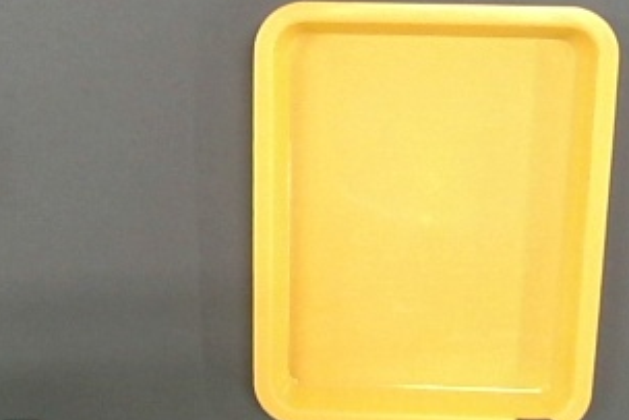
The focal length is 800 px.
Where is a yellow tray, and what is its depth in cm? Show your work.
Pixel: (437, 137)
Edge pixels: (255, 214), (605, 222)
Apparent size = √((605 - 255)² + (222 - 214)²) = 350 px
True size ≈ 26.5 cm
Distance = focal length · true size / apparent size = 800 · 26.5 / 350 = 60.6 cm
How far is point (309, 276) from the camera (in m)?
0.645
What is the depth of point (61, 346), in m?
0.674
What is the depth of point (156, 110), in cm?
63.3
